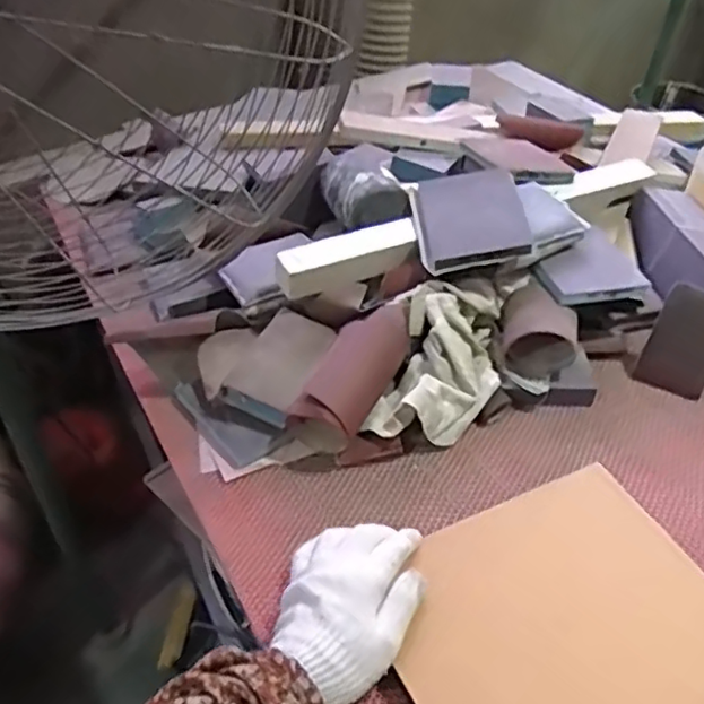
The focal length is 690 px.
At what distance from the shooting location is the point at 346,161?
782mm

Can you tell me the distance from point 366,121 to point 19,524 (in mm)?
786

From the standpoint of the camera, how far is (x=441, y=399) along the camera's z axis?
63.5 cm

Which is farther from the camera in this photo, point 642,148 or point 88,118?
point 88,118

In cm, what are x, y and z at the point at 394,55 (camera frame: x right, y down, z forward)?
(8.8, -60.3, 142.3)

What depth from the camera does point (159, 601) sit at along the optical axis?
1170mm

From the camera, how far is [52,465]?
49.83 inches

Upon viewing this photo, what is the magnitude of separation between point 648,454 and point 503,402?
0.468 feet

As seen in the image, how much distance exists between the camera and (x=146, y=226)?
92.8 cm

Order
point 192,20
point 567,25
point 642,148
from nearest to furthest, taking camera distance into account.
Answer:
point 642,148, point 192,20, point 567,25

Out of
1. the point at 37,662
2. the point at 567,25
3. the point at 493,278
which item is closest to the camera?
the point at 493,278

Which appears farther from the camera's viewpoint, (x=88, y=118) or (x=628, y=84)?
(x=628, y=84)

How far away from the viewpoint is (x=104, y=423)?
4.353 ft

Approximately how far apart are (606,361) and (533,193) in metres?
0.19

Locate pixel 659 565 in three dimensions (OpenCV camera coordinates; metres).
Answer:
(0.245, 0.170, 0.540)

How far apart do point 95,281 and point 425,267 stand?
48.4cm

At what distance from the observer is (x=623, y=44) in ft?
7.03

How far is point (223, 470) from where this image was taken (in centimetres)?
62.6

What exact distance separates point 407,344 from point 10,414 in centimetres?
91.3

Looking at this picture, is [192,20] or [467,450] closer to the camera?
[467,450]

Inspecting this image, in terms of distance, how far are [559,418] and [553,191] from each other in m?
0.26

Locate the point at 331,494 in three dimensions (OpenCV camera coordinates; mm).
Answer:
(-18, 129, 617)

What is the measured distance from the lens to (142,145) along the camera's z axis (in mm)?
1040
